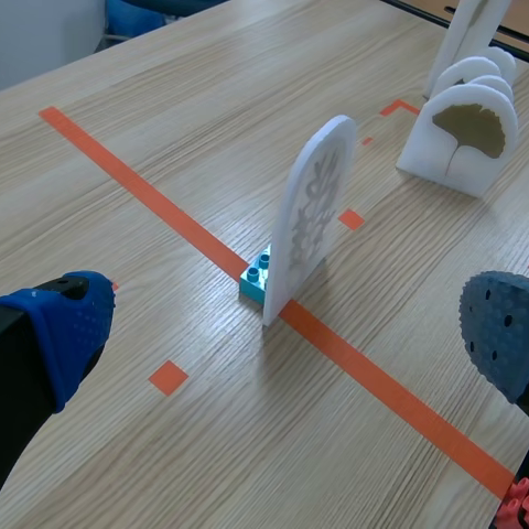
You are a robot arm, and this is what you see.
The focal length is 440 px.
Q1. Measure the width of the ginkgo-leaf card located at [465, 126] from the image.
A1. Best guess: 0.090 m.

